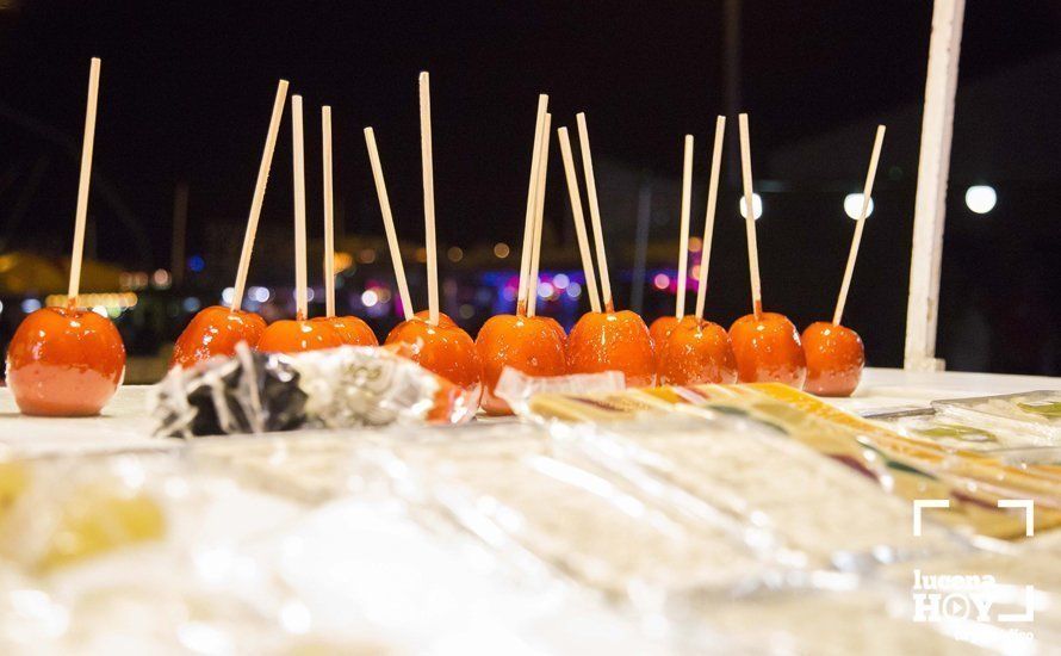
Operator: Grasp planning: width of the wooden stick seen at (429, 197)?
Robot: 0.7cm
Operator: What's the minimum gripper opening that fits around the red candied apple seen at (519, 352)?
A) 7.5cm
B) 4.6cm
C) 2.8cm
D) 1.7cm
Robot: A)
